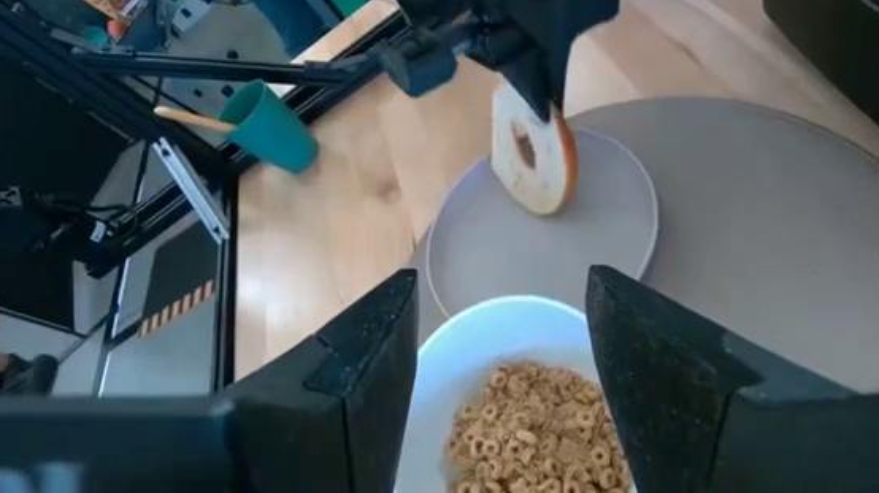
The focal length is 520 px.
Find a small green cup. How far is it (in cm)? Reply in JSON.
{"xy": [270, 133], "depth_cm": 58.2}
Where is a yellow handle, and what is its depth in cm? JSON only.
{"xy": [178, 114], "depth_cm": 52.3}
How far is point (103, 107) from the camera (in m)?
0.596
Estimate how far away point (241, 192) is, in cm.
69.7
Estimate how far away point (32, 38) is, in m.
0.529
